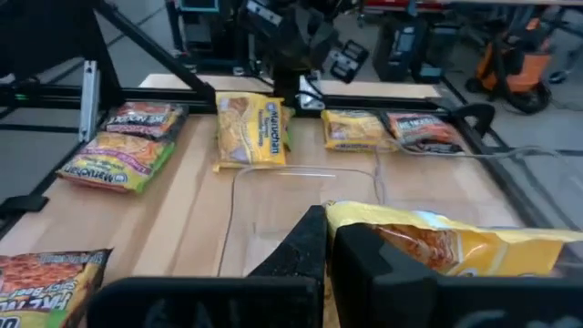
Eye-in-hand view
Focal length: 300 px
Input: If the arm carries something sideways from the Fire Noodle Spicy Beef packet near (152, 121) to the yellow packet near (250, 115), which direction does it move across the picture, right or left?
Output: right
Input: If the robot visits the Fire Noodle Spicy Beef packet near (152, 121) first and then the yellow packet near (250, 115), which way does it travel between them, left or right?
Output: right
